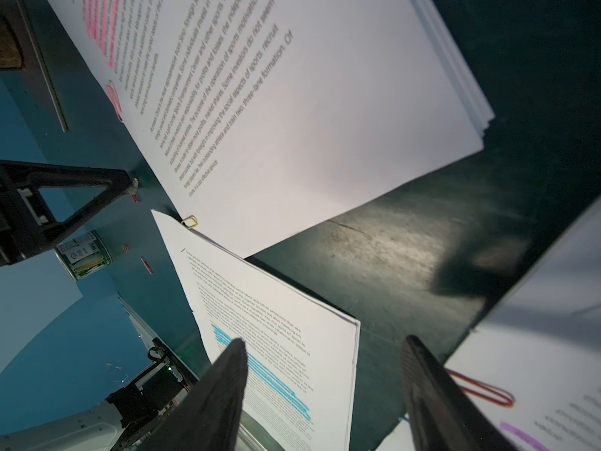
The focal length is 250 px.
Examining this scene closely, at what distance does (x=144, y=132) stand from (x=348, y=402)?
0.784ft

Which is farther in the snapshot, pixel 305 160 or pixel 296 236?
pixel 296 236

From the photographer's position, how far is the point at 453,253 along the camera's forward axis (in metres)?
0.085

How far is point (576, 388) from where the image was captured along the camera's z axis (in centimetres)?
7.8

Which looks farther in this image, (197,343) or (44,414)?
(44,414)

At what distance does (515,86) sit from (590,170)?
0.084 feet

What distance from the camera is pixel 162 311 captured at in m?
0.477

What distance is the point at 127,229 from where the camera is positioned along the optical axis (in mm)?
376

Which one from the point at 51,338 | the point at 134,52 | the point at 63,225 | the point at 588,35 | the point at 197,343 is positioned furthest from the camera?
the point at 51,338

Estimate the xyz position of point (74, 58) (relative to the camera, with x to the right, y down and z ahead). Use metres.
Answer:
(-0.195, -0.136, 0.227)

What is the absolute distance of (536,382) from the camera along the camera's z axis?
0.282 feet

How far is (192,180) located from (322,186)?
0.114 meters

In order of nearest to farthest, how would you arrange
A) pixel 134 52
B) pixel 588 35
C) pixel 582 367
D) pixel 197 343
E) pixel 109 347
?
pixel 588 35 < pixel 582 367 < pixel 134 52 < pixel 197 343 < pixel 109 347

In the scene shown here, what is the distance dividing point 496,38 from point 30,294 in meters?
0.898

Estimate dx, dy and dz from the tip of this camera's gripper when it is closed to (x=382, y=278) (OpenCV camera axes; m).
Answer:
(0.029, -0.023, 0.014)

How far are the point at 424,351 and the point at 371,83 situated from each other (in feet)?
0.273

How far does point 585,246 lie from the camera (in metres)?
0.060

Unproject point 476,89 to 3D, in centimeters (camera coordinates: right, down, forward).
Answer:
(4.7, -3.3, 6.2)

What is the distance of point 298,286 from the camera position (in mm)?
160

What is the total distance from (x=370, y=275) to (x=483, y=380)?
5.8 cm

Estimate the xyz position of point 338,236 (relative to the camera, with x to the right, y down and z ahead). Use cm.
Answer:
(1.8, 0.4, 11.8)

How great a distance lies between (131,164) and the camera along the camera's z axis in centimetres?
25.0

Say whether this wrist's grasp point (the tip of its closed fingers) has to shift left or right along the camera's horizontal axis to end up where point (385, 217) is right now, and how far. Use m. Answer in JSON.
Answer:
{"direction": "right", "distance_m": 0.025}

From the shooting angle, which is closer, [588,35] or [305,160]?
[588,35]

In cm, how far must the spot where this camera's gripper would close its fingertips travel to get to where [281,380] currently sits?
17.3

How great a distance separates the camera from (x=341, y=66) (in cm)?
8.1

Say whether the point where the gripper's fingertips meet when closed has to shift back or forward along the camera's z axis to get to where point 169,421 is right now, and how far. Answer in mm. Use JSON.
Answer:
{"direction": "back", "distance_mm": 31}
